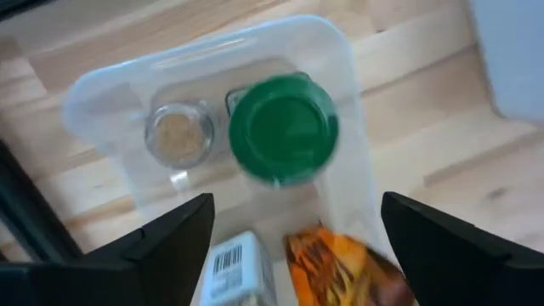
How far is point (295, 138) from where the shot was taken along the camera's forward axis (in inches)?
4.10

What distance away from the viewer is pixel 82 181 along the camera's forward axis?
21.4 centimetres

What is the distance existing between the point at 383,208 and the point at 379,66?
0.147 m

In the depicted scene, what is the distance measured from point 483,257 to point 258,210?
188 millimetres

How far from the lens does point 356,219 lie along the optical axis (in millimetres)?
251

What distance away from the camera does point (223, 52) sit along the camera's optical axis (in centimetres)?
20.0

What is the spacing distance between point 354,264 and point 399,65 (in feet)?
0.508

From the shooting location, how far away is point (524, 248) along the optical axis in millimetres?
64

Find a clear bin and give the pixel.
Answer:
(212, 127)

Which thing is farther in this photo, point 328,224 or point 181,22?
point 328,224

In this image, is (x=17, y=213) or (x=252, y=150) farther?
(x=17, y=213)

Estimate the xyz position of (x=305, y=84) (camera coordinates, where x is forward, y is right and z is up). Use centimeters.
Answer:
(10.4, 1.2, 2.7)

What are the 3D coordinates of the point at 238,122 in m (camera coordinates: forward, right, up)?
(0.104, -0.013, 0.012)

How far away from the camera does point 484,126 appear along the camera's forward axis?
240mm

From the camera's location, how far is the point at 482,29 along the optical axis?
0.705 feet

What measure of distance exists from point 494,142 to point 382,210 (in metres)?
0.211

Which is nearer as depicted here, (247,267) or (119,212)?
(247,267)

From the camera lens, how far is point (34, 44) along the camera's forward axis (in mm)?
185
